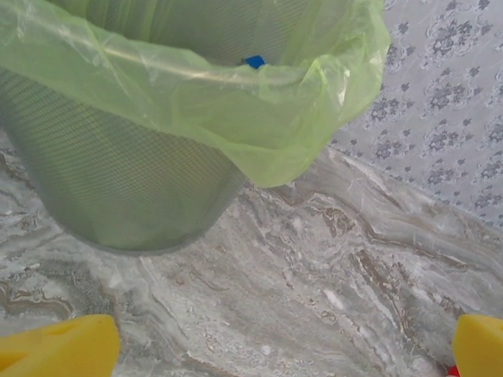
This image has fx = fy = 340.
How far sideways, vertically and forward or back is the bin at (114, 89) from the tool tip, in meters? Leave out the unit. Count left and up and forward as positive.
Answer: [+0.067, +0.056, +0.070]
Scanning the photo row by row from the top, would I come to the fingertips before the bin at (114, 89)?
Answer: No.
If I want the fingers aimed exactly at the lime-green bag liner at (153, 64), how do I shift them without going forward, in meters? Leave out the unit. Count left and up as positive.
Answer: [+0.050, +0.066]
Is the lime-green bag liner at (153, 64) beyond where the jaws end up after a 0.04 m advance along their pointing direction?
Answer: Yes.
